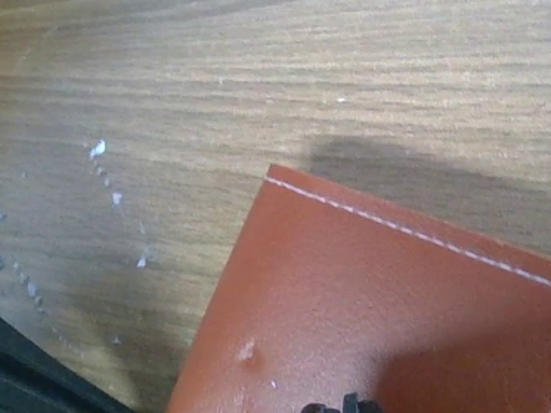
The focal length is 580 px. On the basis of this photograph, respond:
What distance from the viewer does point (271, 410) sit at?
0.355ft

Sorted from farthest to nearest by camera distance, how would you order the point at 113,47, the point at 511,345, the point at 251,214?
the point at 113,47, the point at 251,214, the point at 511,345

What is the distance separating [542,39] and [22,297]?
155 millimetres

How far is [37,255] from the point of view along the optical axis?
0.584 ft

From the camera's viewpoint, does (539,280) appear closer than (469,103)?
Yes

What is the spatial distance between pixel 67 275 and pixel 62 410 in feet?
0.197

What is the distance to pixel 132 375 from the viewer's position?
14.9 centimetres

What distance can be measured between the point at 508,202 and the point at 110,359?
4.22 inches

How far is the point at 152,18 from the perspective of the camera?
17.8 cm

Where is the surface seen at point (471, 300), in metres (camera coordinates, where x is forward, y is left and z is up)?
(0.094, -0.033, -0.016)

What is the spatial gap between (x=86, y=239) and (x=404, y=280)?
103mm

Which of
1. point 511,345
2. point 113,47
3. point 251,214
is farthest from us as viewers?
point 113,47

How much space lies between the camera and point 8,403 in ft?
0.356

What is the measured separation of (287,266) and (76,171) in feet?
0.304

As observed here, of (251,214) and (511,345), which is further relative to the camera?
(251,214)

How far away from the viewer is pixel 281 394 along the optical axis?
0.353 ft

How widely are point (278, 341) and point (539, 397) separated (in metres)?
0.048

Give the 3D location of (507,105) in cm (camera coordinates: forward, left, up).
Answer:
(11.6, -4.8, 2.1)

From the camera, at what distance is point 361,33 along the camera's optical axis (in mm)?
139

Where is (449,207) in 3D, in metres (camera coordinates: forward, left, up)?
(0.117, -0.036, 0.000)

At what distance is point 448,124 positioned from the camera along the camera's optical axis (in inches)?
4.80

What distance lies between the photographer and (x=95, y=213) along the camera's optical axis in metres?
0.170

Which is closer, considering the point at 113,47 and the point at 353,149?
the point at 353,149
